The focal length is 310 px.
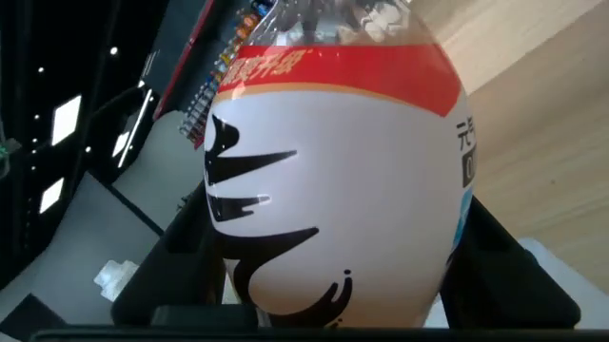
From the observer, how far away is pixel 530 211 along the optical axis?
9.69 inches

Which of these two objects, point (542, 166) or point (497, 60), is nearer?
point (542, 166)

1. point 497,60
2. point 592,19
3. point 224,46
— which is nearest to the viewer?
point 592,19

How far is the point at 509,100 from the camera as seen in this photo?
0.34 meters

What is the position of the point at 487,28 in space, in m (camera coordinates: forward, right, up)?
(0.365, 0.216, 0.169)

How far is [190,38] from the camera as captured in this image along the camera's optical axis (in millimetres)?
1821

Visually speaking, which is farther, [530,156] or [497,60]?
[497,60]

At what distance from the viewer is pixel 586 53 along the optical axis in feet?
0.97

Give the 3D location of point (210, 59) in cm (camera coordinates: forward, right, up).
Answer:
(199.0, -59.4, 71.5)

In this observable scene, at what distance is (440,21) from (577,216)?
265mm

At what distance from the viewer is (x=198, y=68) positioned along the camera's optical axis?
80.26 inches

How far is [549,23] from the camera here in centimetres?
34.6

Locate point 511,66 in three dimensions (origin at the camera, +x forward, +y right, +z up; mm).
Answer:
(379, 254, 128)

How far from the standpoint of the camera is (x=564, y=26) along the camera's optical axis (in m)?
0.34

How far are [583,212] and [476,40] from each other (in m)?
0.25

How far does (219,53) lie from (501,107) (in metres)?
1.90

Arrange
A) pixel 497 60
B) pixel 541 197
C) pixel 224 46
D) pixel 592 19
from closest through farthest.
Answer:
pixel 541 197 < pixel 592 19 < pixel 497 60 < pixel 224 46

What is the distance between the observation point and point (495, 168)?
303mm

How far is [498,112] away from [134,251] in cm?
70.6

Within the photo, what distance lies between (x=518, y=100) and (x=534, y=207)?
0.479 feet

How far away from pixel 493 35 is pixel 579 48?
86 millimetres

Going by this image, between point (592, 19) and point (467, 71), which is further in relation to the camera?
point (467, 71)

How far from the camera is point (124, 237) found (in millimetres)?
655
